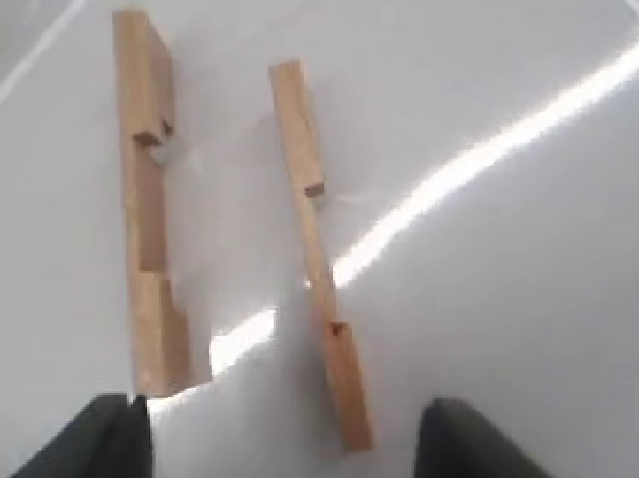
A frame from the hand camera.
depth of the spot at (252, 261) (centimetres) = 19.7
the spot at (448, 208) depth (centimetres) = 19.5
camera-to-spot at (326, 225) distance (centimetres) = 19.7
